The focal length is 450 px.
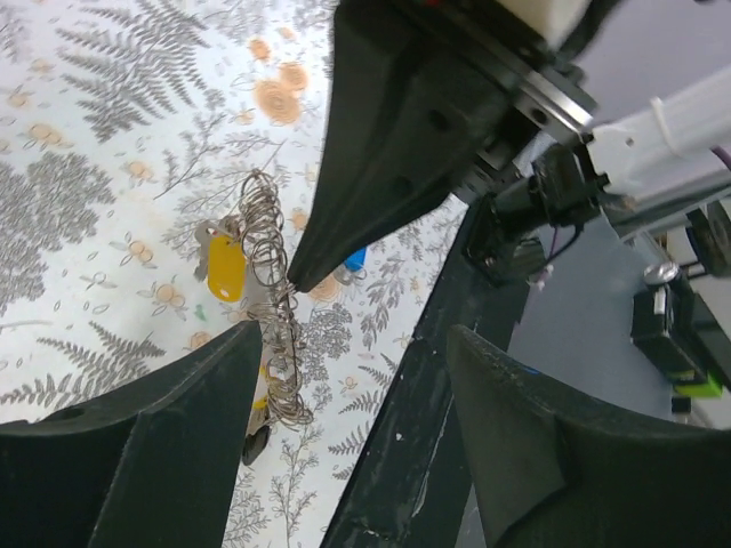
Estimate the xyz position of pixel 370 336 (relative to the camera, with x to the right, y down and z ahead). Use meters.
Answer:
(0.013, 0.052, 0.403)

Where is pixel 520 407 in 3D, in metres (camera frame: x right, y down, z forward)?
(0.031, 0.024, 0.083)

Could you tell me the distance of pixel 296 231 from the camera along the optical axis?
388mm

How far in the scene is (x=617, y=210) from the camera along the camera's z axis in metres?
0.775

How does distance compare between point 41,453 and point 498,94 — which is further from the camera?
point 498,94

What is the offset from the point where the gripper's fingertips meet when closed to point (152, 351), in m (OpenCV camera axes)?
(-0.133, 0.030, 0.145)

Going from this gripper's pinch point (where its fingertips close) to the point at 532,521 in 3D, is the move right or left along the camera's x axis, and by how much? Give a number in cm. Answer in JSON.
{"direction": "right", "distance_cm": 3.2}

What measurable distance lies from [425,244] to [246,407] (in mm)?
369

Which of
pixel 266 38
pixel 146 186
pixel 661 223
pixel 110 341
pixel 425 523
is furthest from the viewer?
pixel 661 223

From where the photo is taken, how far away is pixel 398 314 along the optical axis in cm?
42.9

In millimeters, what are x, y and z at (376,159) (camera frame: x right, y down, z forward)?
(6, -39, 146)

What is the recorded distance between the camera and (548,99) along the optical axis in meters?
0.114

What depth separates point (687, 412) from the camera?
0.718m

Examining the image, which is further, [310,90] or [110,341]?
[310,90]

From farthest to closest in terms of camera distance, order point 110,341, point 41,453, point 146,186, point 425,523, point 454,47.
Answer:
1. point 425,523
2. point 146,186
3. point 110,341
4. point 454,47
5. point 41,453

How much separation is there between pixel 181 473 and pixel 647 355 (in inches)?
31.54

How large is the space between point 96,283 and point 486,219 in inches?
16.55

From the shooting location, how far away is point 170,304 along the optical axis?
31.0 centimetres

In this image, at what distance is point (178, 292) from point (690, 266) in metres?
1.983

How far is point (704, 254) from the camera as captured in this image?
53.95 inches

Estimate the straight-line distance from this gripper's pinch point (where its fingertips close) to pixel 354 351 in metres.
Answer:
0.243

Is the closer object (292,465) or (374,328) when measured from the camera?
(292,465)

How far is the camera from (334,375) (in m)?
0.369

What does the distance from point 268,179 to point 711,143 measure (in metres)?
0.381

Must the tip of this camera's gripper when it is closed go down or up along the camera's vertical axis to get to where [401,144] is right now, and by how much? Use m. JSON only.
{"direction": "up", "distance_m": 0.058}

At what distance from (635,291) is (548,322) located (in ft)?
0.954

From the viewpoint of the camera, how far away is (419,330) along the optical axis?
17.36 inches
